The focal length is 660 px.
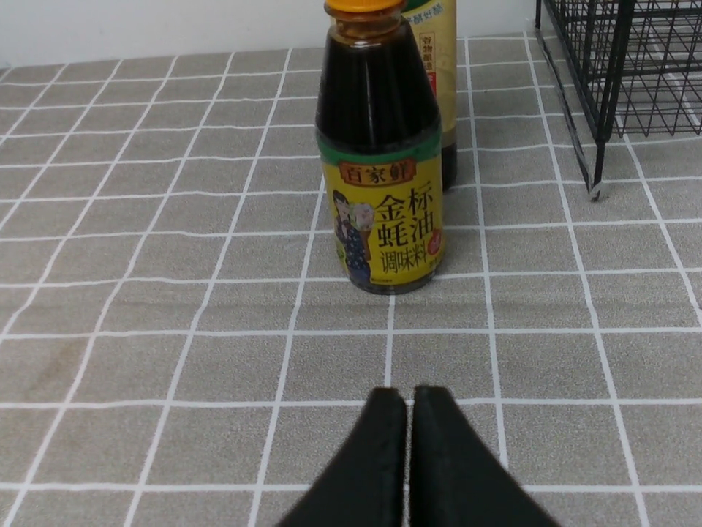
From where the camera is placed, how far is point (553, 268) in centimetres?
32.5

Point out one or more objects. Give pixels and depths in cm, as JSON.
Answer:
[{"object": "small bottle", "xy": [382, 161], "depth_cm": 27.1}]

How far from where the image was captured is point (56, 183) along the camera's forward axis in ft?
1.413

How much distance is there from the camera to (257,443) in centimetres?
26.6

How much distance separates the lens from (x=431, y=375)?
28.1 centimetres

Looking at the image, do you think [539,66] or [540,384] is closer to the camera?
[540,384]

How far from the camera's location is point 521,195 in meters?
0.372

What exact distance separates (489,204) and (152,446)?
0.703 ft

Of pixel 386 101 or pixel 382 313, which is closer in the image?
pixel 386 101

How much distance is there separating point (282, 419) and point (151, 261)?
0.134 m

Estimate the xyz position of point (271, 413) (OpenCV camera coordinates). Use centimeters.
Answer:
(-3.3, 6.2, 27.6)

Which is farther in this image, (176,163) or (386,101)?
(176,163)

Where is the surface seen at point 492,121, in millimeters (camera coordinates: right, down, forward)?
(94, -95, 436)

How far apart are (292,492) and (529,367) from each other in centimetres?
11.1

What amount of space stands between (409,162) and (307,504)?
0.688 ft

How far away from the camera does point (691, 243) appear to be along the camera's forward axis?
327 millimetres

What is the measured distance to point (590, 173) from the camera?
1.222ft

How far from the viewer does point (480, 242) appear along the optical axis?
0.345 m
